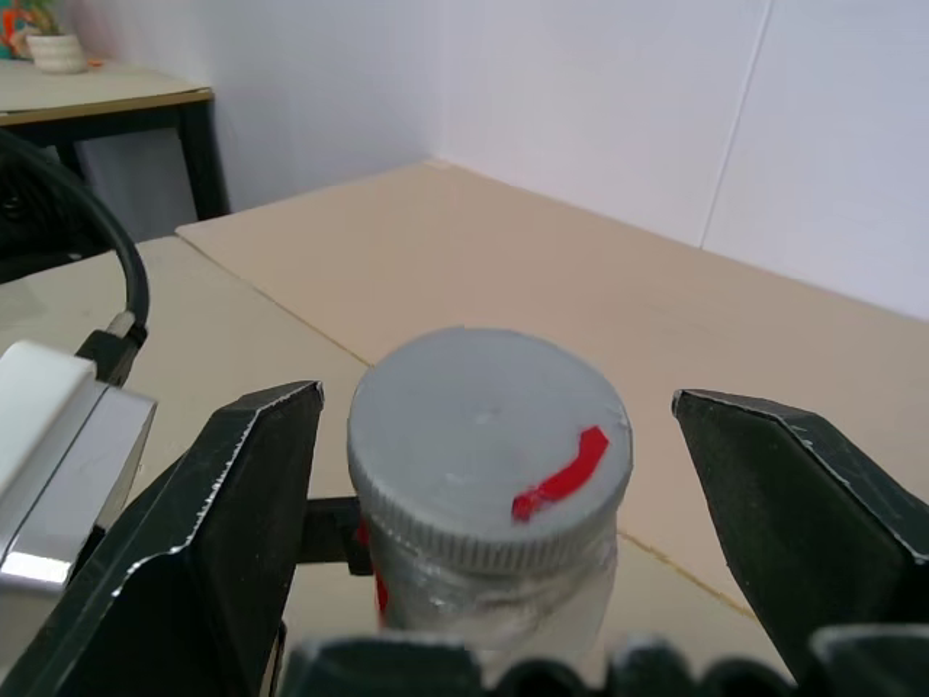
the grey lid at [486, 434] width estimate:
40 mm
the grey lid at [486, 434] range from camera:
80 mm
